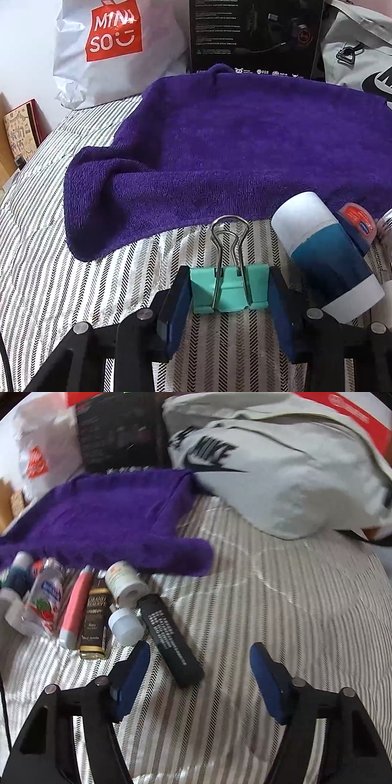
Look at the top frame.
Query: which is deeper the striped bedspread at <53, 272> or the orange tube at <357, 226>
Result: the striped bedspread
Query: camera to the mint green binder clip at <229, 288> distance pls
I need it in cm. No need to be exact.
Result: 11 centimetres
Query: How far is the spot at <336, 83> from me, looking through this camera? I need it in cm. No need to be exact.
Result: 29 centimetres
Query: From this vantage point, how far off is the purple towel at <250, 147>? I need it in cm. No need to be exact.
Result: 19 centimetres
